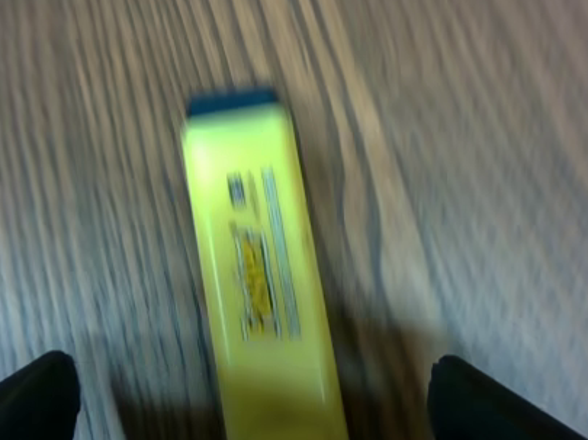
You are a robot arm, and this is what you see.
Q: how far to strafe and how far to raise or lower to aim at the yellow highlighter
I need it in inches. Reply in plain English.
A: Lining the jaws up with the yellow highlighter requires a translation of 0.1 inches right and 0.5 inches up.
